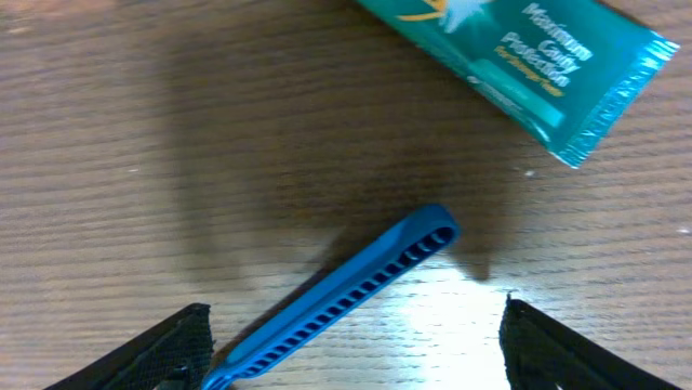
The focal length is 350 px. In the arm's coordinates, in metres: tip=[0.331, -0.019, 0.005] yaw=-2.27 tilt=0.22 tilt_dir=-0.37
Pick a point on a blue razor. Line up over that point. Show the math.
Blue razor: pixel (426, 231)
Where the gripper would land: (347, 303)
Error right in the picture ≈ 0.021 m
Error up in the picture ≈ 0.024 m
Picture right, in the arm's axes = (cos(yaw), sin(yaw)) = (cos(-2.27), sin(-2.27)) = (-0.644, -0.765)
Picture up, in the arm's axes = (-sin(yaw), cos(yaw)) = (0.765, -0.644)
Move = error right × picture right + error up × picture up = 0.021 × (-0.644, -0.765) + 0.024 × (0.765, -0.644) = (0.005, -0.032) m
Goal = tip + move = (0.331, -0.019) + (0.005, -0.032) = (0.336, -0.051) m
Length of the move = √(0.005² + (-0.032)²) = 0.032 m
Lined up before the move (within 0.02 m)? 0.032 ≥ 0.02, so no
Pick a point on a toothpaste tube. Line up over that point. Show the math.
Toothpaste tube: pixel (558, 59)
Where the gripper would land: (347, 303)
Error right in the picture ≈ 0.049 m
Error up in the picture ≈ 0.067 m
Picture right, in the arm's axes = (cos(yaw), sin(yaw)) = (cos(-2.27), sin(-2.27)) = (-0.644, -0.765)
Picture up, in the arm's axes = (-sin(yaw), cos(yaw)) = (0.765, -0.644)
Move = error right × picture right + error up × picture up = 0.049 × (-0.644, -0.765) + 0.067 × (0.765, -0.644) = (0.020, -0.081) m
Goal = tip + move = (0.331, -0.019) + (0.020, -0.081) = (0.351, -0.100) m
Length of the move = √(0.020² + (-0.081)²) = 0.083 m
Lined up before the move (within 0.02 m)? 0.083 ≥ 0.02, so no
